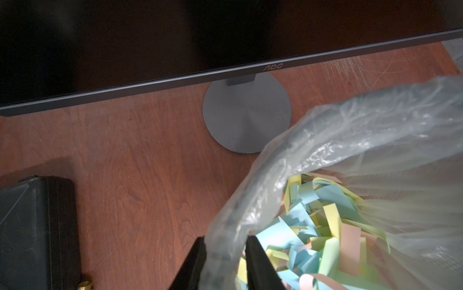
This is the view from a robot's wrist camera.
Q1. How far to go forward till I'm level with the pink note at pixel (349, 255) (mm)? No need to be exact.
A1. 47 millimeters

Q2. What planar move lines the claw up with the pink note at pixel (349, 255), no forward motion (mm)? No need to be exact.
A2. right: 135 millimeters and down: 94 millimeters

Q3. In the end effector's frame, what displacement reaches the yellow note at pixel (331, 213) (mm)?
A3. right: 118 millimeters, down: 59 millimeters and forward: 70 millimeters

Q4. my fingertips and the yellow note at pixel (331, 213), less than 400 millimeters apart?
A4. yes

